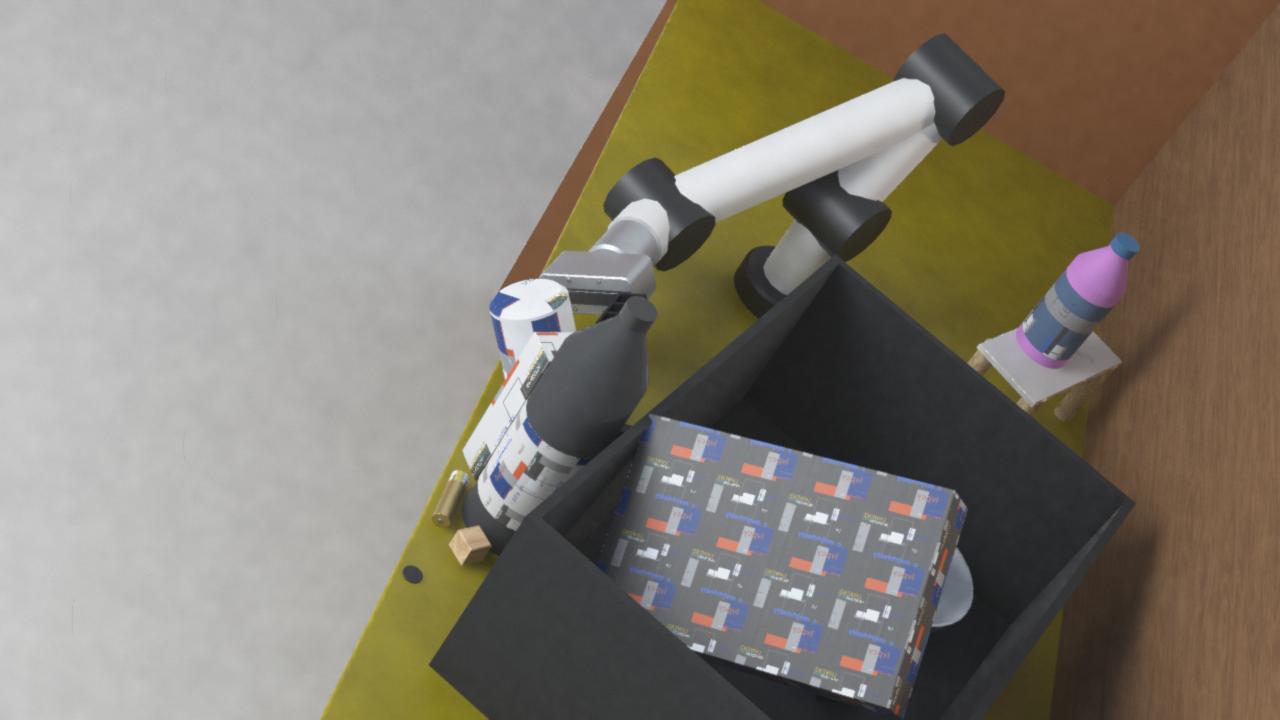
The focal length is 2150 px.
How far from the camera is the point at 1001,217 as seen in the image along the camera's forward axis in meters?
2.89

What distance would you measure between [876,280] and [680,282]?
30.4cm

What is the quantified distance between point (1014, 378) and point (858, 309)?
295 mm

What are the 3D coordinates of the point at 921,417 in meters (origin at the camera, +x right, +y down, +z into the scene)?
(0.297, 0.061, 2.270)

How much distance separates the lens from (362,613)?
2844 millimetres

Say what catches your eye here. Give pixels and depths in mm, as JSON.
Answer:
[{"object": "box", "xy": [784, 561], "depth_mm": 1859}, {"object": "battery", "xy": [450, 499], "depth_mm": 2054}]

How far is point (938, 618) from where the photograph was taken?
2237 millimetres

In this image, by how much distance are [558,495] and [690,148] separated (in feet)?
3.06

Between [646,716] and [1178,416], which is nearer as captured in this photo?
[646,716]

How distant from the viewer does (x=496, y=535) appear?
6.699ft

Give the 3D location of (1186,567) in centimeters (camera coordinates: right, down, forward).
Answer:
(53.7, 20.4, 211.7)

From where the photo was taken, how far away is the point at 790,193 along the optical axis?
2425 millimetres

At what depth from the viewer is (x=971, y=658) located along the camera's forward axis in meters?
2.26

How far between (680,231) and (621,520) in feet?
1.58

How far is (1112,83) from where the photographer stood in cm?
293.4

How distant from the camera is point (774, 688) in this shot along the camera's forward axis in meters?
2.10

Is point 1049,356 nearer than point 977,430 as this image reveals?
No

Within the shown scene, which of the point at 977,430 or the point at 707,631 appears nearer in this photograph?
the point at 707,631
